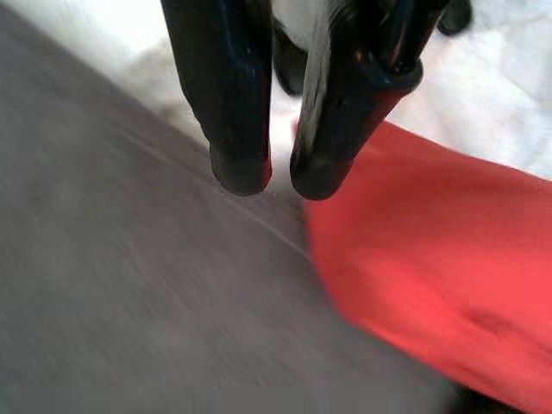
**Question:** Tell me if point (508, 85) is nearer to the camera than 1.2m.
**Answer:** yes

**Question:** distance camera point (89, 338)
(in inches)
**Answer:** 7.3in

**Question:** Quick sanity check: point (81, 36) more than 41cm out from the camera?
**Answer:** yes

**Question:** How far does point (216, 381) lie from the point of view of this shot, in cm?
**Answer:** 19.8cm

